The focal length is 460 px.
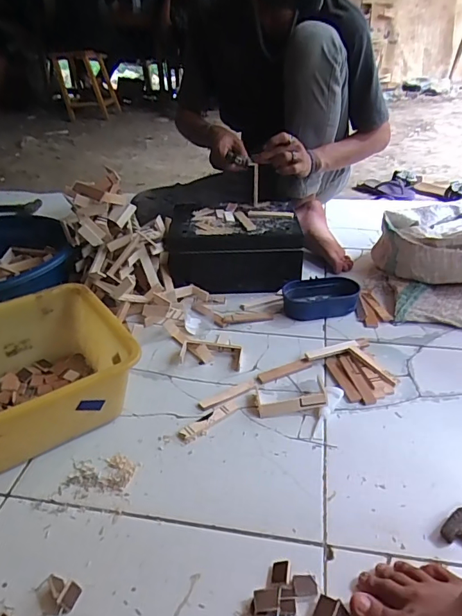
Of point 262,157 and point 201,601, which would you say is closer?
point 201,601

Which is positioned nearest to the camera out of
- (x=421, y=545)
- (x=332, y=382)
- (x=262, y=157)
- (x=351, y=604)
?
(x=351, y=604)

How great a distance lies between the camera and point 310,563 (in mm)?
509

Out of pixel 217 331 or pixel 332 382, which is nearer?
pixel 332 382

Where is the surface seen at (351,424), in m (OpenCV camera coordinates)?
(0.177, 0.172, 0.678)

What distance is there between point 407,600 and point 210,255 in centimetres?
65.7

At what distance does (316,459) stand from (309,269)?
0.532 meters

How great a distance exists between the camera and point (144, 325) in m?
0.890

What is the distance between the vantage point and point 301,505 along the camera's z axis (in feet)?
1.856

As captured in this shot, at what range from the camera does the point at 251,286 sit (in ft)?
3.228

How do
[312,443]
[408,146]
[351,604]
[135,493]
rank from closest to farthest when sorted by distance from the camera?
[351,604], [135,493], [312,443], [408,146]

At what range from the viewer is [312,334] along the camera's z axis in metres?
0.867

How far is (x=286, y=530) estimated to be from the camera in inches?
21.17

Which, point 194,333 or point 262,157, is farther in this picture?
point 262,157

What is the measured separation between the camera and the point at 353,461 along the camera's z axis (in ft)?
2.029

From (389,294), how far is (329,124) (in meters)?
0.412

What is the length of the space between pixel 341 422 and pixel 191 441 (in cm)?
22.1

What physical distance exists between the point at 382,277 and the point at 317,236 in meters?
0.183

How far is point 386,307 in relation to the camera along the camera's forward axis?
3.027 feet

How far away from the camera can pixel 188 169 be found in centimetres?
229.1

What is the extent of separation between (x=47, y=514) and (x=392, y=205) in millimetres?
1346

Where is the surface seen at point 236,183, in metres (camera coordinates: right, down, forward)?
(0.014, -0.321, 1.183)

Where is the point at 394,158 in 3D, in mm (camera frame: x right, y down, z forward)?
(729, -666, 2053)
